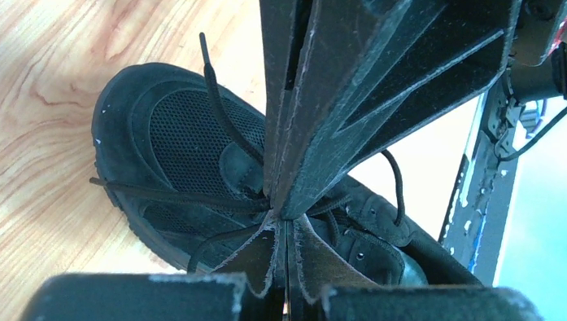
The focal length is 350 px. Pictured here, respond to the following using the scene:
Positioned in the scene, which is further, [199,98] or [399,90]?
[199,98]

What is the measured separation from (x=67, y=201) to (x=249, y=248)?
0.16m

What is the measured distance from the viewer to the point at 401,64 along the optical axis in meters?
0.09

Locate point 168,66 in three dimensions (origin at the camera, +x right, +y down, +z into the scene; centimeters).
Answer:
(-5.8, -4.8, 18.1)

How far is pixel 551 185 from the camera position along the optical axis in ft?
1.84

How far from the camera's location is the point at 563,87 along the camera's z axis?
0.43m

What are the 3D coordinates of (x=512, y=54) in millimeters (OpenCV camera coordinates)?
(65, -30, 99)

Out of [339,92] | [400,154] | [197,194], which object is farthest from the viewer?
[400,154]

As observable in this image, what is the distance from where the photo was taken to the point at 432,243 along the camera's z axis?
0.779ft

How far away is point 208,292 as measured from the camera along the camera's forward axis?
34 millimetres

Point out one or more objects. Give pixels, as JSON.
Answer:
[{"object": "laces", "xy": [183, 195]}]

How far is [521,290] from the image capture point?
480 millimetres

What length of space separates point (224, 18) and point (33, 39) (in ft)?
0.40

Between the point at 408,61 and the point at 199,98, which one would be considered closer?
the point at 408,61

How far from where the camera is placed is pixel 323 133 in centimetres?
8.5

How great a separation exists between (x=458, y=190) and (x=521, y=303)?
427mm

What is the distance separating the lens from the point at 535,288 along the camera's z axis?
1.649ft

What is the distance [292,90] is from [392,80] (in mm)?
26
